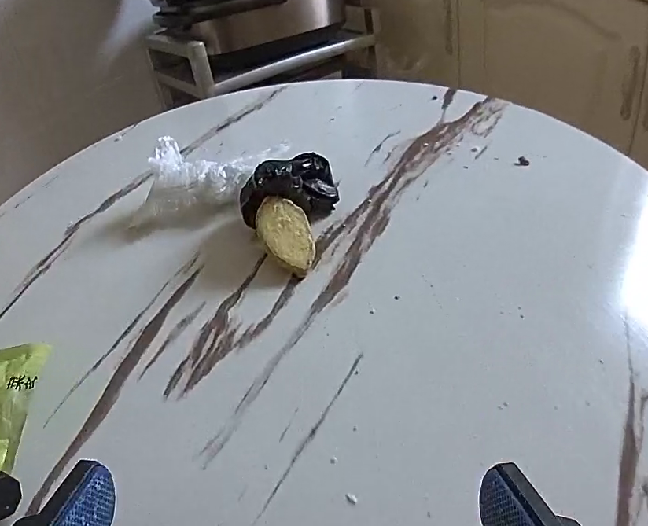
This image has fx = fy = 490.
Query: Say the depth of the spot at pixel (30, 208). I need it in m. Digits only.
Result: 0.34
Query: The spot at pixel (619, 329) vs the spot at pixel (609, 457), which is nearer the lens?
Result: spot at pixel (609, 457)
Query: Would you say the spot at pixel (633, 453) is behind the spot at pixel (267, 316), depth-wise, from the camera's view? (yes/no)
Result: no
